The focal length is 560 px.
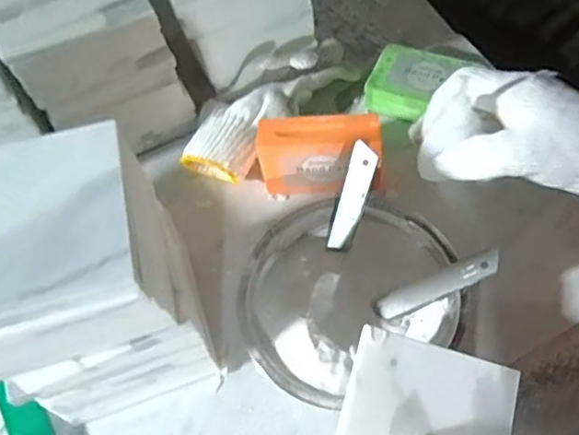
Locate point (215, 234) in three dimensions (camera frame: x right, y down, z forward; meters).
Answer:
(-0.057, 0.014, 0.453)

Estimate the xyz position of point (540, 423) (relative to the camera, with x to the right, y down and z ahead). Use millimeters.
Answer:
(168, 137, 360)

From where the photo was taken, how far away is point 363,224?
0.412m

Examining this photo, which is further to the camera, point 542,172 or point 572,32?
point 572,32

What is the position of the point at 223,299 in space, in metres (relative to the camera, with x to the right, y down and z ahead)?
(-0.048, 0.060, 0.421)

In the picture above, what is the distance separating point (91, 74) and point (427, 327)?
293 millimetres

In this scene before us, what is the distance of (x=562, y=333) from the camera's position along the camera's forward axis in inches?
15.10

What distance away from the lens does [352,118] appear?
0.424 metres

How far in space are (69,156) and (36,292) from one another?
72 mm

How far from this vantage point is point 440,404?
0.321 meters

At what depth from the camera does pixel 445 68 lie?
48.1cm

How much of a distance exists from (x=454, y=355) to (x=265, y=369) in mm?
117

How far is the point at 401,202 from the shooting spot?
1.468 ft

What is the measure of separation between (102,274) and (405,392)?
0.180 m

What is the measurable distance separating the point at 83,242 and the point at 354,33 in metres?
0.397

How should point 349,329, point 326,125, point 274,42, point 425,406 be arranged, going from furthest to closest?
1. point 274,42
2. point 326,125
3. point 349,329
4. point 425,406

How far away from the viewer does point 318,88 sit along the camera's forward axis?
0.498 meters

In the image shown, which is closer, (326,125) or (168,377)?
(168,377)

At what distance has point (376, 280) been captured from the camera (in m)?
0.400

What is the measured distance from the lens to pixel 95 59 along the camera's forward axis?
16.12 inches

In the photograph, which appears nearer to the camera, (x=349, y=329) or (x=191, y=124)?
(x=349, y=329)

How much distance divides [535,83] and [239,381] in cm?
27.4

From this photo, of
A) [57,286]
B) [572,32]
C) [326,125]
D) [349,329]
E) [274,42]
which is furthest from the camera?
[572,32]
